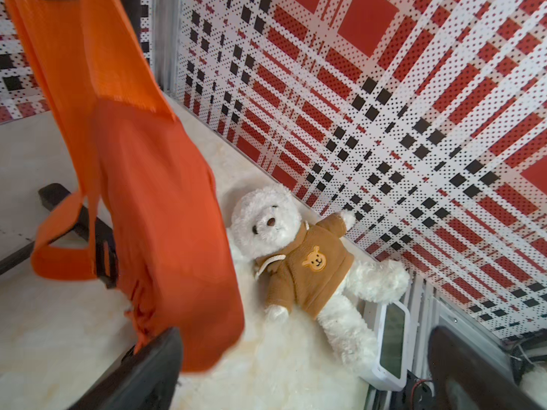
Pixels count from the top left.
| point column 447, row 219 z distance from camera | 459 millimeters |
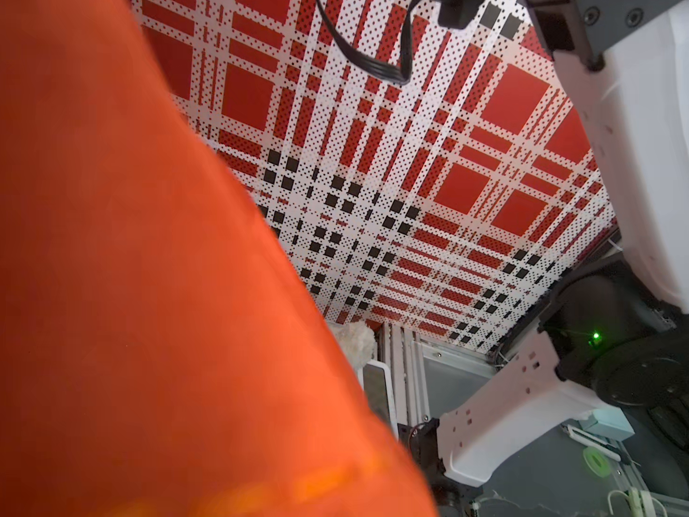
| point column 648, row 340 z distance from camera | 193 millimeters |
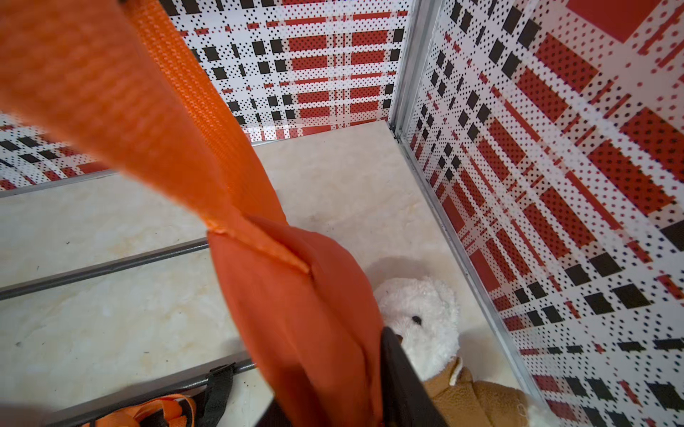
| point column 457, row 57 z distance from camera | 381 millimeters |
